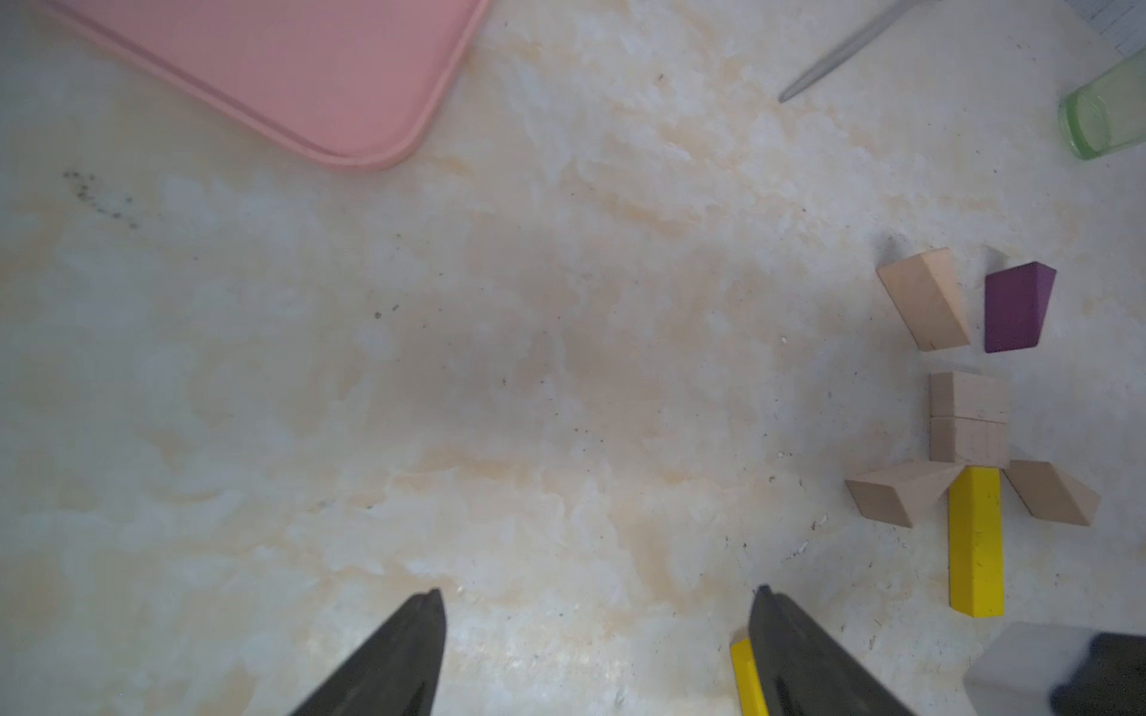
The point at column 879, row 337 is 0.0 cm above the tabletop.
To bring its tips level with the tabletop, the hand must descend 8.9 cm.
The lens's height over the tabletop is 18.4 cm.
